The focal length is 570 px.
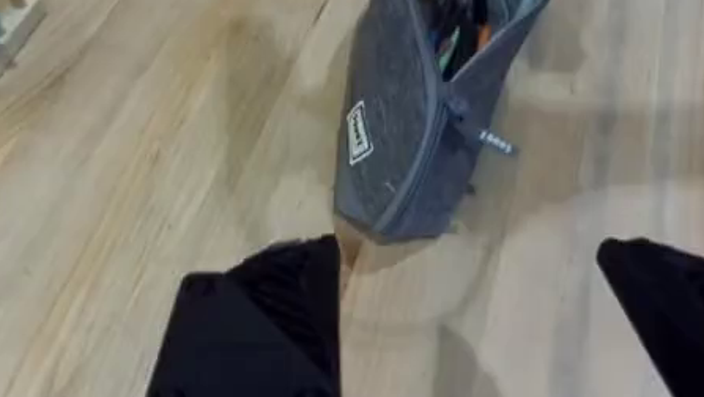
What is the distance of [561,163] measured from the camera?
43.3cm

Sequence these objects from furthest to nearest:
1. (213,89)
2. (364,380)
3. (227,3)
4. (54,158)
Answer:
(227,3) > (213,89) > (54,158) > (364,380)

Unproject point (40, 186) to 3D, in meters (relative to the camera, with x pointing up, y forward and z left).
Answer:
(0.007, 0.350, 0.192)

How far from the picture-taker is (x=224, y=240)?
0.357 m

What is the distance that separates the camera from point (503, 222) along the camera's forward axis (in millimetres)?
401

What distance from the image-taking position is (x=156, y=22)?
0.418 meters

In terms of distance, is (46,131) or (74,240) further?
(46,131)

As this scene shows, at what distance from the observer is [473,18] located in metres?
0.453

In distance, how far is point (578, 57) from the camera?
19.02 inches

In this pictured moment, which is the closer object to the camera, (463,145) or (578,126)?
(463,145)

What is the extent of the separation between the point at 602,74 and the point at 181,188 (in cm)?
34.9

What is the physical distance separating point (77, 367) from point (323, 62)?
0.263m

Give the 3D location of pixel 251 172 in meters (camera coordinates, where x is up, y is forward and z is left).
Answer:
(0.017, 0.381, 0.067)

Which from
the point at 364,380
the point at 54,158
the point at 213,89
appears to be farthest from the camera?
the point at 213,89

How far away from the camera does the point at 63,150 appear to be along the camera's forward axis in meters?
0.363

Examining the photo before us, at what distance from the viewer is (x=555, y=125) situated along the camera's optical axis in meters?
0.447

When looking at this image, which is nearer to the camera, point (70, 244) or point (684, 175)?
point (70, 244)

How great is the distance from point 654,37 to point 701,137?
0.103 meters

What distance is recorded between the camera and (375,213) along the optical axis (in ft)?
1.141

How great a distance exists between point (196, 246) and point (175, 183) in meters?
0.046

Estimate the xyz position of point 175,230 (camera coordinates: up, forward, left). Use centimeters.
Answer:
(-2.0, 35.4, 11.0)

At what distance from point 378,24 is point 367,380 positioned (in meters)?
0.219

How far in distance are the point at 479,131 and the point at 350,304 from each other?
0.430 ft
